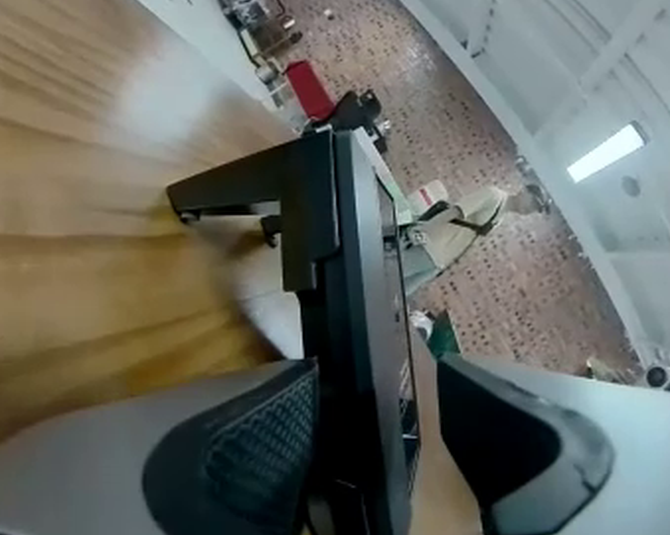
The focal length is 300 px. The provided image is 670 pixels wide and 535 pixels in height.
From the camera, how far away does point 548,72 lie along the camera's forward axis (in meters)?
1.971

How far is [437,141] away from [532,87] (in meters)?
1.257

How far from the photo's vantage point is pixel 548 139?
262.5cm

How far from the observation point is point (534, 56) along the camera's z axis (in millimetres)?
1985

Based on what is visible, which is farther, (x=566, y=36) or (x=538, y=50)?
(x=538, y=50)

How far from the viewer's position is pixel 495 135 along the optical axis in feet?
9.832

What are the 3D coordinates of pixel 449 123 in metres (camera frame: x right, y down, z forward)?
(1.362, -1.714, 3.115)

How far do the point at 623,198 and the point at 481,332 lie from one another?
210.8cm

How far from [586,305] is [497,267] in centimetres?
128.1

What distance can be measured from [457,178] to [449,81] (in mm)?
1292

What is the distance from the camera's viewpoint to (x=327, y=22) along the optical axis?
327.2 cm

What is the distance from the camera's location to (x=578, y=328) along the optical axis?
295.8 centimetres

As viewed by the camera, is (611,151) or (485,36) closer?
(611,151)

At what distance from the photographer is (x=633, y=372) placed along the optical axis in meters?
2.846

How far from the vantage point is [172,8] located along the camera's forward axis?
6.243 feet

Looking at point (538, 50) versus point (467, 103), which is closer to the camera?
point (538, 50)

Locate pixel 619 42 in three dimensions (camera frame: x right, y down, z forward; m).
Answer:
(1.767, -1.333, 0.997)

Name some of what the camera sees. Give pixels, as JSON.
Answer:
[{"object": "handset", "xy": [342, 350]}]
